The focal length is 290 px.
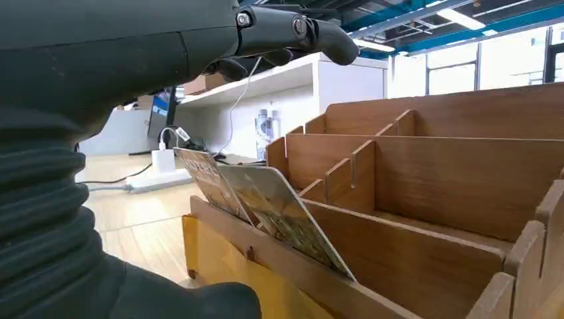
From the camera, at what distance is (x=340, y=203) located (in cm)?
17.2

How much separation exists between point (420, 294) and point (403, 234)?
2.2cm

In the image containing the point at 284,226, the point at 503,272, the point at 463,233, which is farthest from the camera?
the point at 463,233

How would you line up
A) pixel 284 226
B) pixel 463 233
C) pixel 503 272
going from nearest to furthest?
1. pixel 503 272
2. pixel 284 226
3. pixel 463 233

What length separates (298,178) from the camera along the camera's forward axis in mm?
253

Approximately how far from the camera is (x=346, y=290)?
0.092m

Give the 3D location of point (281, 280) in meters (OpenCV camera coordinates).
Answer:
(-0.003, 0.049, 0.123)

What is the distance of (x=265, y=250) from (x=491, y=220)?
112mm

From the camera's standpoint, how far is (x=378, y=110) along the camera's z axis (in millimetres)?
234

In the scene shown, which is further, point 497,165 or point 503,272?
point 497,165

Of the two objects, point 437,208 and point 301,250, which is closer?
point 301,250

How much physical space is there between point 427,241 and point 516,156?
0.074 meters

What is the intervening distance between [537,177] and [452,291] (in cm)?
7.5

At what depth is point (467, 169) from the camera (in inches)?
5.73

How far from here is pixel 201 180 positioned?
0.171 m

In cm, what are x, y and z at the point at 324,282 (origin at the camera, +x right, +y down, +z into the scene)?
(1.2, 4.1, 10.0)

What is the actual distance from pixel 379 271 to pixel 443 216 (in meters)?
0.070

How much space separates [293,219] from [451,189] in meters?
0.104

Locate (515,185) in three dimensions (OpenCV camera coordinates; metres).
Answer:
(0.105, 0.010, 0.131)

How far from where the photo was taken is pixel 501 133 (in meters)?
0.173

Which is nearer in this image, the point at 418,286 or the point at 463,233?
the point at 418,286

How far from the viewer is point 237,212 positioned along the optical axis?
0.158 meters

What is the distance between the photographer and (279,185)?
8.5 cm
